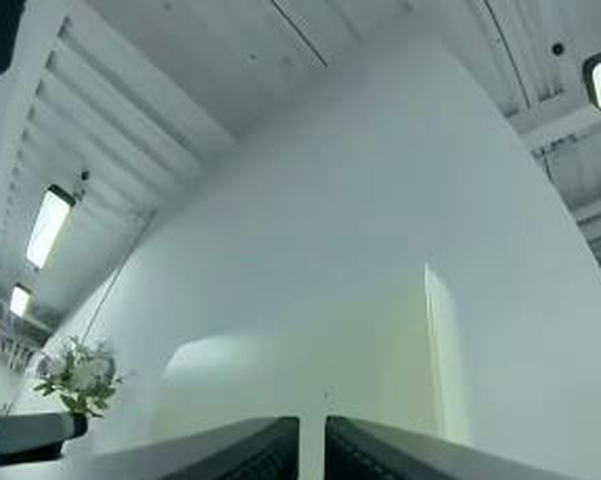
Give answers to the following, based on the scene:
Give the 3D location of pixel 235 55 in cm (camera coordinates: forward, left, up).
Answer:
(140.0, 31.3, 88.4)

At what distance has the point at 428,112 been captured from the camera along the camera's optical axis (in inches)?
20.49

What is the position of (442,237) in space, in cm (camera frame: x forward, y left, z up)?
(33.1, -15.7, 0.4)

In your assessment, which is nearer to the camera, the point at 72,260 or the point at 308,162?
the point at 308,162

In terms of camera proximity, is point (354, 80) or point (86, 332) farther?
point (86, 332)

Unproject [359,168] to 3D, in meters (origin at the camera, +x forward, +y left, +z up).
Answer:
(0.558, -0.105, 0.129)

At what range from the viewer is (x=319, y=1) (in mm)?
1184

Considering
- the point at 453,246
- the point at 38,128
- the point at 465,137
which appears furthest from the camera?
the point at 38,128

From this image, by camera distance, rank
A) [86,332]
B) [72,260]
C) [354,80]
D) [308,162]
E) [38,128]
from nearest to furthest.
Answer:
[308,162] < [354,80] < [86,332] < [38,128] < [72,260]

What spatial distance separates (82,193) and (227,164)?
1.554 m

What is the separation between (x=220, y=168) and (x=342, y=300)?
121.0cm

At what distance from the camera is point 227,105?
1.518 meters

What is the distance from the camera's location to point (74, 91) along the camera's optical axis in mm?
1599

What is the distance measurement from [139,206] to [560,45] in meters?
2.701

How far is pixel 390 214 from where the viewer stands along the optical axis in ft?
1.374

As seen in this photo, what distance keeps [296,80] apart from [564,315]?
4.993 feet

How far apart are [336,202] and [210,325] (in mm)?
330

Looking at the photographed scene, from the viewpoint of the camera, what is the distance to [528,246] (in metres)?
0.251

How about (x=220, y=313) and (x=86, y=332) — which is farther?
(x=86, y=332)

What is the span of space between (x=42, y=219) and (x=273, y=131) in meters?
1.816

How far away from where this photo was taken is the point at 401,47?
0.855 metres

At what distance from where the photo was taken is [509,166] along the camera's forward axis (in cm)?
32.1

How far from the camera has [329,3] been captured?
46.58 inches
